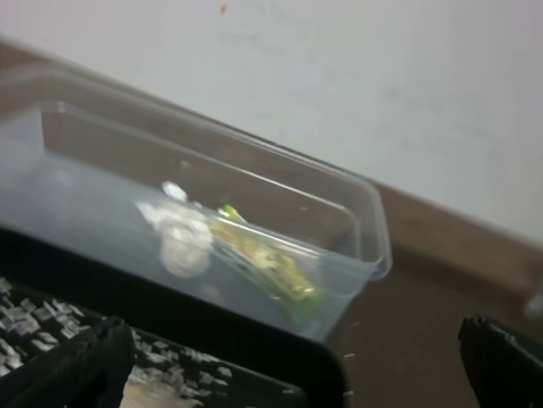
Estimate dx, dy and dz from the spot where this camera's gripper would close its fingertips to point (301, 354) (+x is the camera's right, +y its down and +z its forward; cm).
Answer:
(1.7, 7.3, 16.4)

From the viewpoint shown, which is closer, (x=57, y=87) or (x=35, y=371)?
(x=35, y=371)

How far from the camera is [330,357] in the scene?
251mm

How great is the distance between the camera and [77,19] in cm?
59.0

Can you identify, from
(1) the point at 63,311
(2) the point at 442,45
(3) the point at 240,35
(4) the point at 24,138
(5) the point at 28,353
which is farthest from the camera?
(3) the point at 240,35

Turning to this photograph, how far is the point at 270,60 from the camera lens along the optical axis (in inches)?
22.25

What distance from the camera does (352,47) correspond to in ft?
1.754

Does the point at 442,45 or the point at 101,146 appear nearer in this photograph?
the point at 101,146

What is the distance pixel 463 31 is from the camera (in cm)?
49.9

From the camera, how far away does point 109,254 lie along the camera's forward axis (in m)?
0.258

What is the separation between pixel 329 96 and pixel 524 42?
28.3 cm

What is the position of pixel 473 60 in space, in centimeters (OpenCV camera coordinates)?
(29.4, -20.8, 51.4)

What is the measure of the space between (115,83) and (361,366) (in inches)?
22.66

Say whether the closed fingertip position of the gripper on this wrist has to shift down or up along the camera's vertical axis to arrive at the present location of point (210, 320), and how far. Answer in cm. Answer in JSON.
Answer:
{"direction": "down", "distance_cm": 4.8}

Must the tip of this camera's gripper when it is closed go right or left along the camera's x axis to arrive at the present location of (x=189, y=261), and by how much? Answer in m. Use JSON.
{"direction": "left", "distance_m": 0.059}

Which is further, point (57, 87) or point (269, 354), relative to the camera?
point (57, 87)

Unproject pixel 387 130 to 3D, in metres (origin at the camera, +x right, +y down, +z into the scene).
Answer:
(0.188, -0.118, 0.583)

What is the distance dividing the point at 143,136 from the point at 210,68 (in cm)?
28.2

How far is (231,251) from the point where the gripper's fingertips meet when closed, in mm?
149

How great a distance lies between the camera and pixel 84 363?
82 millimetres

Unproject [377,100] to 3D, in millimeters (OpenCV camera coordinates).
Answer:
(165, -161, 564)

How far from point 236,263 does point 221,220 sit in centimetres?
3.5

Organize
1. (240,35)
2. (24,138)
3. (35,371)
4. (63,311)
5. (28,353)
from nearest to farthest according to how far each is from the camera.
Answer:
(35,371) < (28,353) < (63,311) < (24,138) < (240,35)

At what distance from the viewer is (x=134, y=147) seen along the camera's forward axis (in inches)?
14.18

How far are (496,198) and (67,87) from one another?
63.4 cm

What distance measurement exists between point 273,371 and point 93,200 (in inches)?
6.65

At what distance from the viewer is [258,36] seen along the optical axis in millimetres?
553
